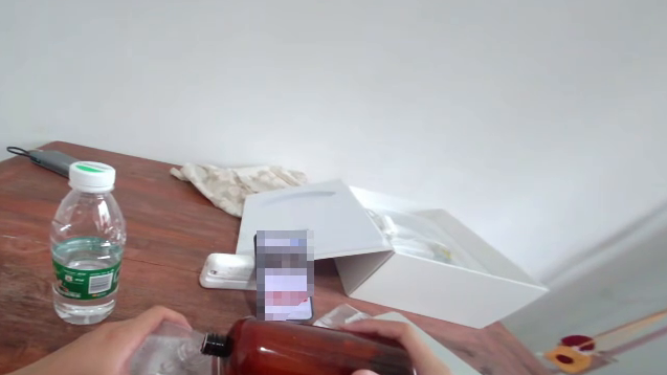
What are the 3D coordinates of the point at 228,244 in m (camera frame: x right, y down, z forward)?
(-0.166, 0.119, 0.533)

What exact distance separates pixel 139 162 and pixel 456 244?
73.9cm

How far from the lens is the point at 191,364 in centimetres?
21.6

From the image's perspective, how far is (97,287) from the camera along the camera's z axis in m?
0.23

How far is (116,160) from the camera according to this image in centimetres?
75.7

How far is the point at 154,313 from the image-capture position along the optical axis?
22.3 centimetres

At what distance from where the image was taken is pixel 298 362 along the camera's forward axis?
0.670ft

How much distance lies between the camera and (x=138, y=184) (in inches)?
25.79

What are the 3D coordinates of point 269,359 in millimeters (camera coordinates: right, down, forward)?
(-35, 152, 199)

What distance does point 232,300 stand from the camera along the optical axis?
0.39 m

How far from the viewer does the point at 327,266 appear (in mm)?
593

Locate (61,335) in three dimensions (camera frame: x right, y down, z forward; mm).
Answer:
(-251, 185, 223)

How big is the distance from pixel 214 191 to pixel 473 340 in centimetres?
56.1

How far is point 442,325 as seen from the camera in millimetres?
542
